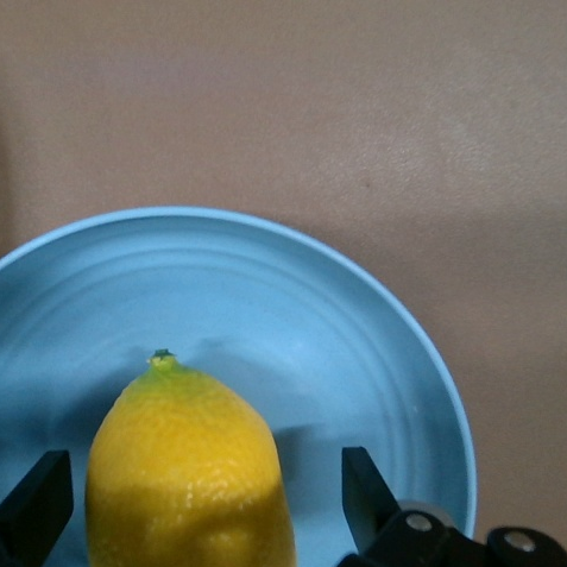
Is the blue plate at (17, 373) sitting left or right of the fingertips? Left
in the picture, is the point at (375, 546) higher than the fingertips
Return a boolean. False
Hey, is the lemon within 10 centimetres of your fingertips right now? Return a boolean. True
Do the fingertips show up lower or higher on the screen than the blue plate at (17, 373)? Lower
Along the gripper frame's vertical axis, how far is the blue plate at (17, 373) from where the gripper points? Up 2.8 centimetres
